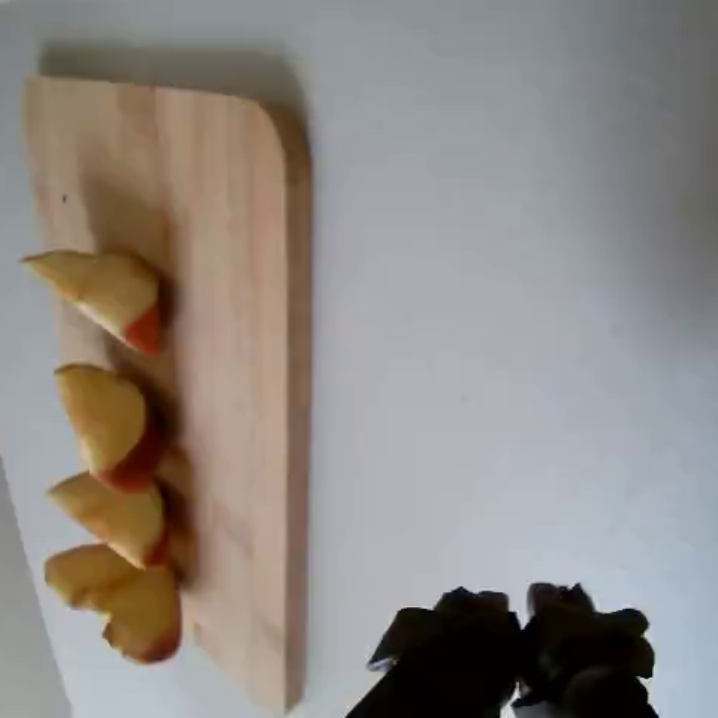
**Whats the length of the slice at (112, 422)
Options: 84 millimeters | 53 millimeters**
53 millimeters

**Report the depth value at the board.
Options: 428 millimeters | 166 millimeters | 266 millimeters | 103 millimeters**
166 millimeters

